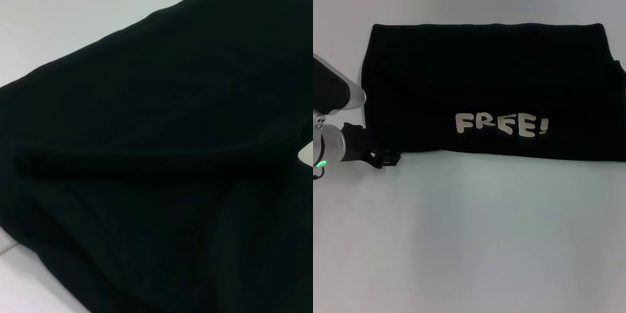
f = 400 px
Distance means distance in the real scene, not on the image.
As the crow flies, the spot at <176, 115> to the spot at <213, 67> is 0.08 meters.
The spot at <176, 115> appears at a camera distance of 0.34 meters.
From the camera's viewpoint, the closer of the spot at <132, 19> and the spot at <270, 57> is the spot at <270, 57>.
